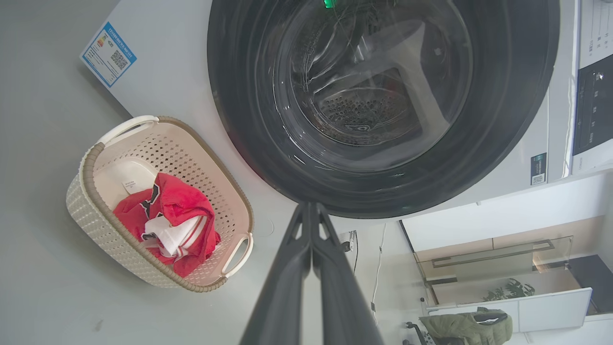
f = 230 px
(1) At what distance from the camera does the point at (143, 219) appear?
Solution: Roughly 36.5 cm.
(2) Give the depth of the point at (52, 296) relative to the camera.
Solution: Close to 31.2 cm.
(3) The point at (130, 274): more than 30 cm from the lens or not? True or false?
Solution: true
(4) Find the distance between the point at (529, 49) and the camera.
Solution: I'd say 25.1 cm.
